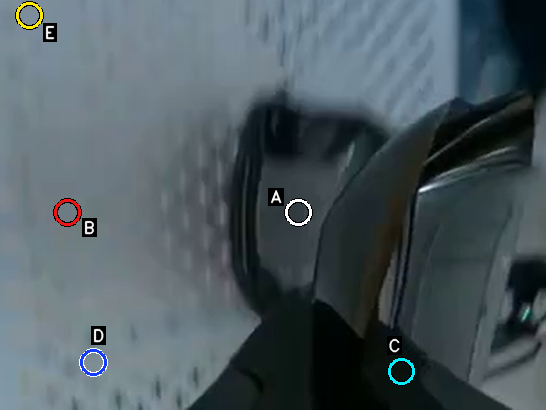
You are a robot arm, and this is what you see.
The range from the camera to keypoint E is 18.8cm.
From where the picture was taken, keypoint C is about 7.2cm away.
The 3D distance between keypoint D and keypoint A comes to 9.5cm.
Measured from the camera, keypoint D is 21.1cm away.
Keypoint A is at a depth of 22.5cm.
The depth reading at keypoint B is 20.0cm.
